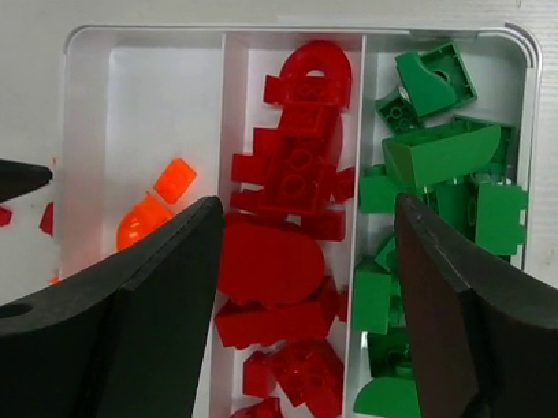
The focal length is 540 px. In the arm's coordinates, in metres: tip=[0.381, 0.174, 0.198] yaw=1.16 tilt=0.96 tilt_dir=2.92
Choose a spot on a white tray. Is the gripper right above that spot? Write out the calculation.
White tray: pixel (155, 94)
Going straight down, the gripper lands at: (386, 189)
Offset right in the image ≈ -0.153 m
Offset up in the image ≈ 0.060 m
Image right, in the arm's axes = (cos(yaw), sin(yaw)) = (cos(1.16), sin(1.16)) = (0.399, 0.917)
Image up, in the arm's axes = (-sin(yaw), cos(yaw)) = (-0.917, 0.399)
Move = offset right × image right + offset up × image up = -0.153 × (0.399, 0.917) + 0.060 × (-0.917, 0.399) = (-0.116, -0.116) m
Goal = tip + move = (0.381, 0.174) + (-0.116, -0.116) = (0.265, 0.058) m
Distance to move = √((-0.116)² + (-0.116)²) = 0.164 m
Lined up (within 0.02 m)? 0.164 ≥ 0.02, so no
